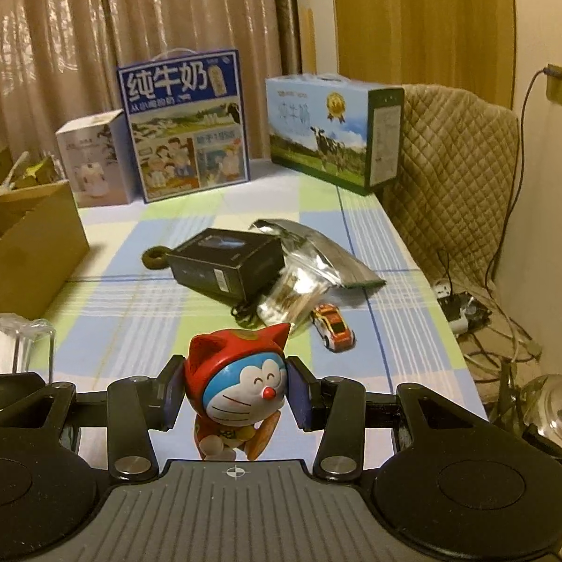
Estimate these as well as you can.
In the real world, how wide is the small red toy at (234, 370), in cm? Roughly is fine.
A gripper closing on the small red toy at (234, 370) needs an opening of about 4 centimeters.

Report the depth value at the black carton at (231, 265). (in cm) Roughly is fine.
The z-distance from the camera to the black carton at (231, 265) is 38 centimeters.

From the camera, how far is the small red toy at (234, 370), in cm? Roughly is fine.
Measured from the camera, the small red toy at (234, 370) is 12 centimeters away.

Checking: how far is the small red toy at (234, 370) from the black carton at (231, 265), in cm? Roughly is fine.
The estimated distance from the black carton at (231, 265) to the small red toy at (234, 370) is 26 centimeters.

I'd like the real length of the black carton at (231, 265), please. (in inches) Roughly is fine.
A ruler laid along the black carton at (231, 265) would read about 6 inches.

